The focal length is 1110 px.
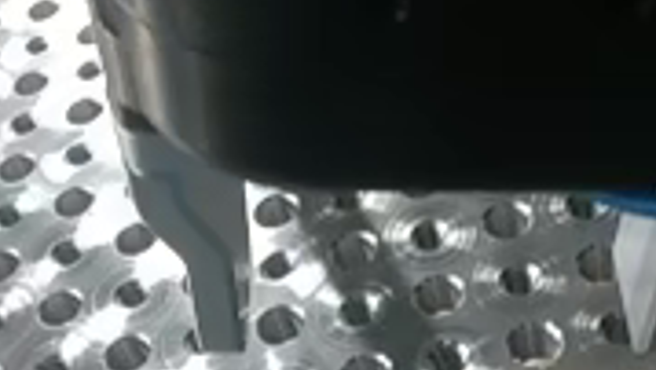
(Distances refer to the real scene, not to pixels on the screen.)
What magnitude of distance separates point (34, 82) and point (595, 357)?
0.15m

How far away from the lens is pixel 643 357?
17.3 centimetres

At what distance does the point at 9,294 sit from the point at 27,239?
14mm

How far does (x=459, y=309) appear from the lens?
0.19 metres

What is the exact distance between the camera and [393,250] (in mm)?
201

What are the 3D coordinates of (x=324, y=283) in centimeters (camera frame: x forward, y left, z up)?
(19.9, 0.1, -1.8)

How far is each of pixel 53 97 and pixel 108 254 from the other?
0.181 ft

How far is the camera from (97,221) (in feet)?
0.74

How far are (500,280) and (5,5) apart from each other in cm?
16.0

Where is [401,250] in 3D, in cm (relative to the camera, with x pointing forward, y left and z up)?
(20.1, -1.3, -1.2)

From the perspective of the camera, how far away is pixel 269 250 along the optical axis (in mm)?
208

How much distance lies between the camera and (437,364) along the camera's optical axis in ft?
0.59

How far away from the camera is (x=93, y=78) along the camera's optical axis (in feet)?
0.85

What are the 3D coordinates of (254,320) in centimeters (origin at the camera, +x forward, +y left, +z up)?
(19.7, 1.3, -2.4)

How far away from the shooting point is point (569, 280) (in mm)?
187

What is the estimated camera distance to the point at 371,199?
0.21 m
